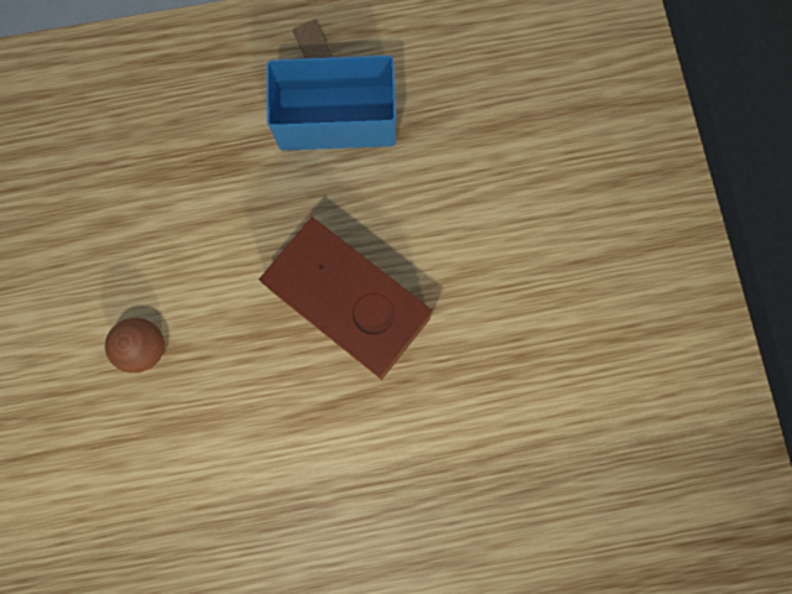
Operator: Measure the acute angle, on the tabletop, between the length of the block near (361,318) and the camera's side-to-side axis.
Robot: 39 deg.
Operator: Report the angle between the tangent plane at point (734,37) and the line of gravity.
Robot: 0 deg.
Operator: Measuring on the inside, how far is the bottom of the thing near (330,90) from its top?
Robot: 0.060 metres.
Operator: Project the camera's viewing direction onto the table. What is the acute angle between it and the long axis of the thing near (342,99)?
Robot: 89 deg.
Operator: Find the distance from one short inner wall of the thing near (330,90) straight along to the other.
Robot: 0.129 metres.
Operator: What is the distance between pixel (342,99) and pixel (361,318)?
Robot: 0.267 metres.
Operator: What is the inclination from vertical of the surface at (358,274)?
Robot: 90 deg.
